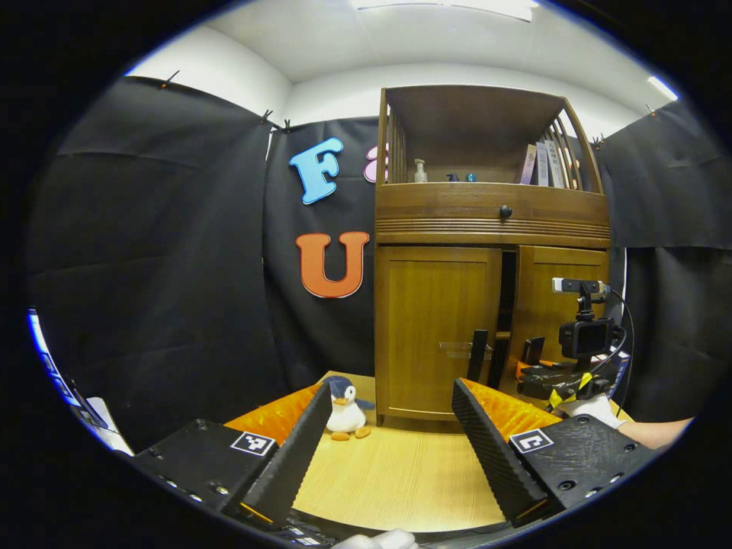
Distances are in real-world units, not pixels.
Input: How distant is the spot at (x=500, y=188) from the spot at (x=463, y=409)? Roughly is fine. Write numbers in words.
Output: Four hundred seventy millimetres.
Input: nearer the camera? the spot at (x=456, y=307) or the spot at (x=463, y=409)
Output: The spot at (x=463, y=409).
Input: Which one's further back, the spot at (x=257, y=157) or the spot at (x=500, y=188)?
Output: The spot at (x=257, y=157).
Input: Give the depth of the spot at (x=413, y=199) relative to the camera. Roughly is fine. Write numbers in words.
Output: Four hundred seventy-four millimetres.
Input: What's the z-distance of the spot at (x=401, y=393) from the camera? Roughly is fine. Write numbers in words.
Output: Five hundred forty-one millimetres.
